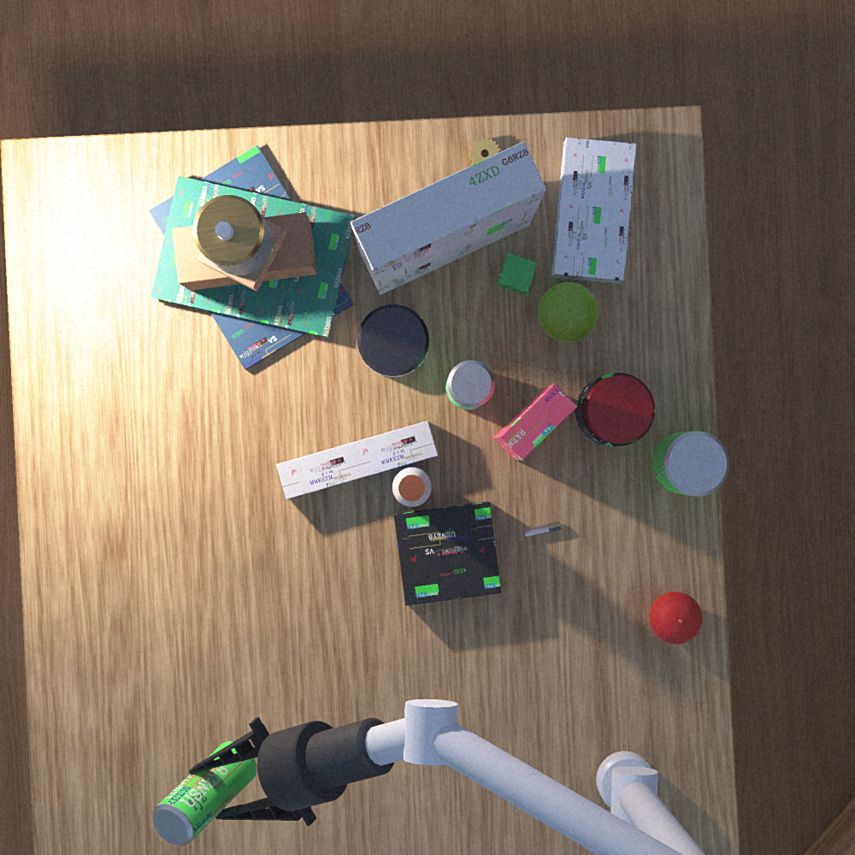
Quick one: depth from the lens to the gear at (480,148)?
Roughly 1.99 metres
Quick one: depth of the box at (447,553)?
Roughly 1.97 metres
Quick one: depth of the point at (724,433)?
Roughly 2.93 metres
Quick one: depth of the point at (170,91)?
Roughly 2.94 metres
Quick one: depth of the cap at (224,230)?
Roughly 1.72 metres
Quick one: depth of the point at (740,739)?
Roughly 2.93 metres
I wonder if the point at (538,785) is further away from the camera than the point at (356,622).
No
